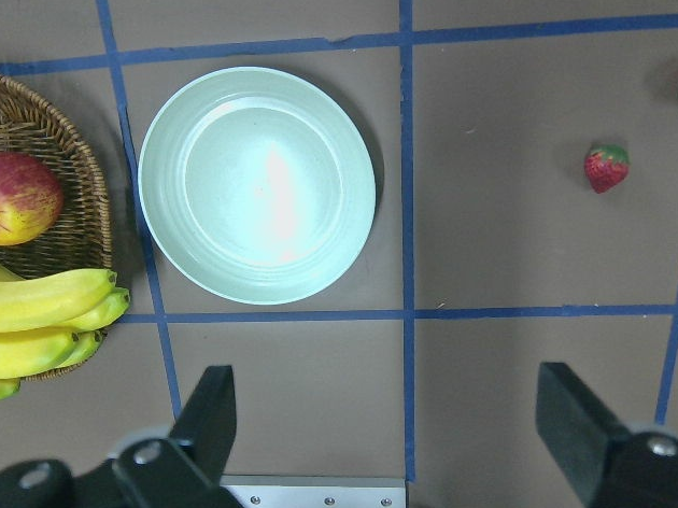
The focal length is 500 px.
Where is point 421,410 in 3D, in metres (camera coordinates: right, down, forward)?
(0.081, 0.155, 0.498)

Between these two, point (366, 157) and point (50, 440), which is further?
point (50, 440)

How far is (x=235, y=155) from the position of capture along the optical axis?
0.423m

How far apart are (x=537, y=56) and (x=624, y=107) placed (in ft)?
0.264

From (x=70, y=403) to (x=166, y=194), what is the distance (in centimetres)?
26.9

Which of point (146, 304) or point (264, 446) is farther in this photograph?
point (264, 446)

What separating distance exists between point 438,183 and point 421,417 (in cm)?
23.5

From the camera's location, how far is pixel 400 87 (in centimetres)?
40.0

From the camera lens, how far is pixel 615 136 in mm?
396

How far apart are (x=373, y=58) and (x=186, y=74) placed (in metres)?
0.153

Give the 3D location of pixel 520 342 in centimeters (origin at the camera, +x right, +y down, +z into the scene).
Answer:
(16.8, 8.2, 46.3)

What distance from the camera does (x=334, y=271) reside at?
1.415 feet

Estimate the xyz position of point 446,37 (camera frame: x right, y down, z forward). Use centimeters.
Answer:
(8.2, -16.7, 38.5)

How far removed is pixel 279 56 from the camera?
401 millimetres

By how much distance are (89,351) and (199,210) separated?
15.5cm

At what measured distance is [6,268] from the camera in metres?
0.477

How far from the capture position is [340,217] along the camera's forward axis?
426 mm

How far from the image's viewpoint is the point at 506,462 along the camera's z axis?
508mm

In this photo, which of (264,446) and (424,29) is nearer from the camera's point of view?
(424,29)

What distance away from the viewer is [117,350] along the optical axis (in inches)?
19.97

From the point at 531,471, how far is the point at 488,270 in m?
0.227

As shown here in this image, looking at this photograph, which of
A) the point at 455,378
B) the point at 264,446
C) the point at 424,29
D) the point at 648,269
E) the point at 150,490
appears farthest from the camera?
the point at 264,446

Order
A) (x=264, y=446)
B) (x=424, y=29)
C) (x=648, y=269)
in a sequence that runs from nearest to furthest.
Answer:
(x=424, y=29)
(x=648, y=269)
(x=264, y=446)
